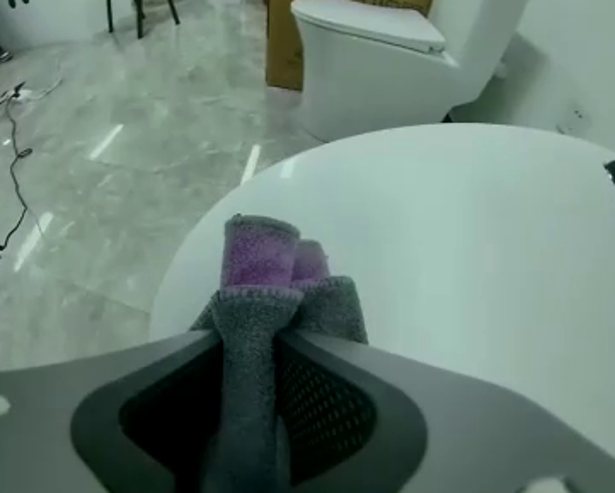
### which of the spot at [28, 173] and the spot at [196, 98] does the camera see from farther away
The spot at [196, 98]

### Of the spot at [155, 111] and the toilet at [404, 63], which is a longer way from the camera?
The spot at [155, 111]

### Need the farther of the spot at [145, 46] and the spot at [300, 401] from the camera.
The spot at [145, 46]

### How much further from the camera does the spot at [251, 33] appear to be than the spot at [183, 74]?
Approximately 14.1 inches

